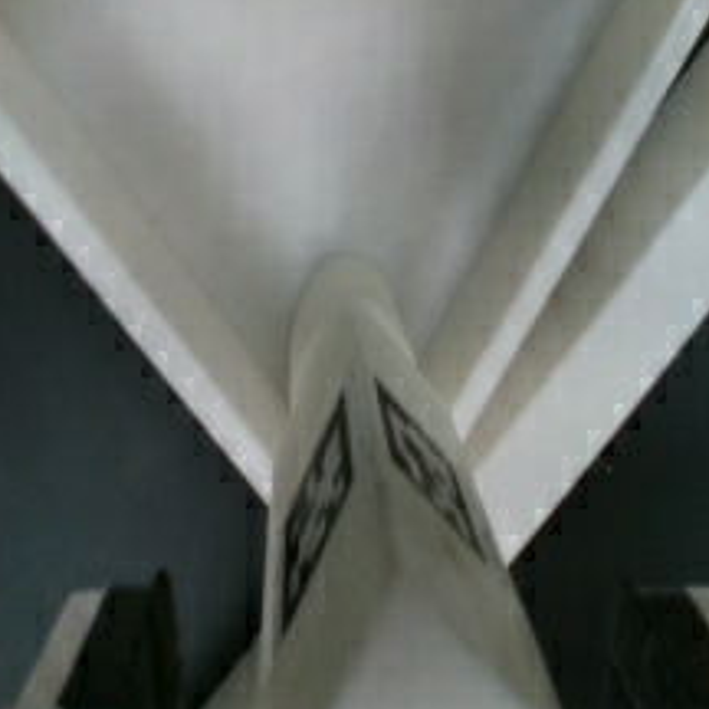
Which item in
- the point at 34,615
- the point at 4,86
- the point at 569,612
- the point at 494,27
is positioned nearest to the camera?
the point at 4,86

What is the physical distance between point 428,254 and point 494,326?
23mm

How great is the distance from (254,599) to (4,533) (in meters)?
0.074

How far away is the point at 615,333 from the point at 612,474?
0.175ft

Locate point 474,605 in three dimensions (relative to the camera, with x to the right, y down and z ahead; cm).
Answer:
(1.6, 1.9, 7.0)

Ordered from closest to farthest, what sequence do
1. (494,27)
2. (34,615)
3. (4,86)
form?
(4,86) → (494,27) → (34,615)

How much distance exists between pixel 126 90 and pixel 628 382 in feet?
0.449

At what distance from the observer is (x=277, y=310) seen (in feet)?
0.489

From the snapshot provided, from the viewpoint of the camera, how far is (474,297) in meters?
0.150

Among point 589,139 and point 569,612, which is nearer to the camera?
point 589,139

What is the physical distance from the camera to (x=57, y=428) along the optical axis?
0.493 ft

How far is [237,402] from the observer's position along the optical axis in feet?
0.427

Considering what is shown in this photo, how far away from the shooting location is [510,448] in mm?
137

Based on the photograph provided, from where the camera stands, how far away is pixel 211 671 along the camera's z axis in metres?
0.173

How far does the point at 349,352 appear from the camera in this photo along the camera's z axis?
104 millimetres

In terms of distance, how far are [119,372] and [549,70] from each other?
131mm

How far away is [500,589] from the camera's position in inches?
3.24

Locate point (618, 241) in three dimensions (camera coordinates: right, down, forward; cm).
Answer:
(6.9, -1.7, 13.6)

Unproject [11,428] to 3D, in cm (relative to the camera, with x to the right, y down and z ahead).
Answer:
(-9.8, 1.2, 14.9)

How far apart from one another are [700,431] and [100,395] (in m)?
0.194

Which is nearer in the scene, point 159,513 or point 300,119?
point 300,119

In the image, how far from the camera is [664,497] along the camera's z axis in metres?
0.181

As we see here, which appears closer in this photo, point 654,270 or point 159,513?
point 654,270
